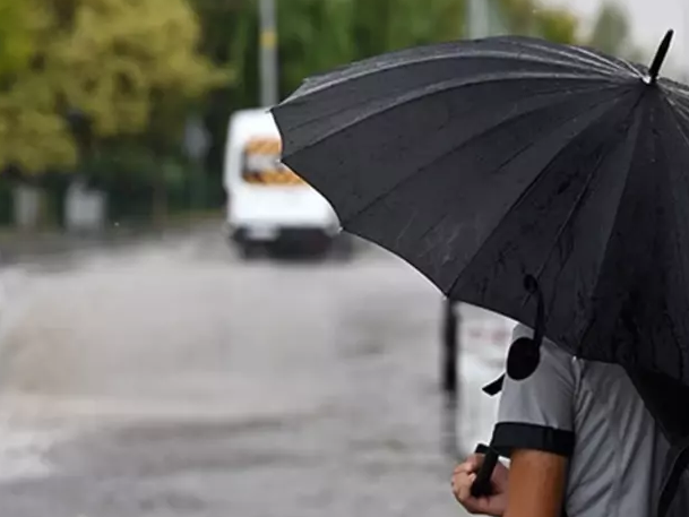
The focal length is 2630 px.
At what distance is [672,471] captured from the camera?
4.02m

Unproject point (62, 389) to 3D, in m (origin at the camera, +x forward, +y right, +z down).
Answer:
(20.64, -2.22, 1.03)

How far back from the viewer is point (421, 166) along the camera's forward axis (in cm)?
434

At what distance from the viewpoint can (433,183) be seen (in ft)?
14.1

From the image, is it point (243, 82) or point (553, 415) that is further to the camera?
point (243, 82)

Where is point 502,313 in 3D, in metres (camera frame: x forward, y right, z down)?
(4.17, 0.25, 0.09)

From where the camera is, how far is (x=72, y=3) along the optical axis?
69950 mm

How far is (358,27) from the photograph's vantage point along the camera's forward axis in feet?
257

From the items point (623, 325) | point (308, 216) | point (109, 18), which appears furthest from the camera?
point (109, 18)

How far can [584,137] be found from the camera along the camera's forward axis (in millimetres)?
4234

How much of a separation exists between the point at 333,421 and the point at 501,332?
11.3ft

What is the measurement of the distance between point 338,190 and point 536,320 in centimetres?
52

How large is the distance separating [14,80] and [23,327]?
37.8 meters

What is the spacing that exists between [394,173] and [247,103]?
7289 cm

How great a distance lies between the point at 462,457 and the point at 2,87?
50.7 meters

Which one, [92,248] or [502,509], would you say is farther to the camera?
[92,248]

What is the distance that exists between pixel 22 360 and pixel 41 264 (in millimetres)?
25943

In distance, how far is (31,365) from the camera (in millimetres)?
23279

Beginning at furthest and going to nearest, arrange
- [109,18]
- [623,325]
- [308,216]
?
[109,18] > [308,216] > [623,325]

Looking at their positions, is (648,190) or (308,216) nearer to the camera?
(648,190)

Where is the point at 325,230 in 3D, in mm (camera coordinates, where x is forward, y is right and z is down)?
(51123, -374, -550)

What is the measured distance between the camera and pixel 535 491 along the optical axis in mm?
4043

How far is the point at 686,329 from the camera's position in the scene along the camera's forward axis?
161 inches
